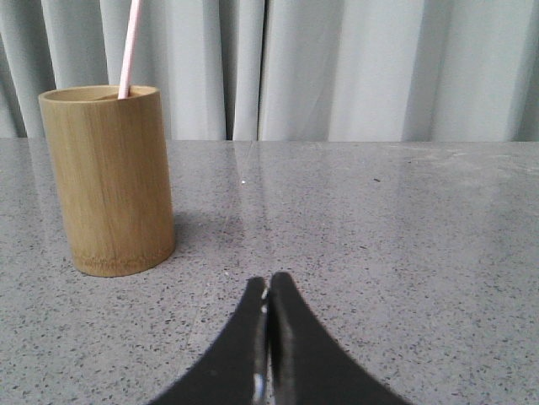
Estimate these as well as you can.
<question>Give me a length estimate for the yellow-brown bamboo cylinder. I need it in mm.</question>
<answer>149 mm.</answer>
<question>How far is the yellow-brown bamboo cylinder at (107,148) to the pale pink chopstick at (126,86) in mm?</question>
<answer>Roughly 80 mm in a straight line.</answer>
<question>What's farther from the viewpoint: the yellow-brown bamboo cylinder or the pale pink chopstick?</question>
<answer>I think the pale pink chopstick.</answer>
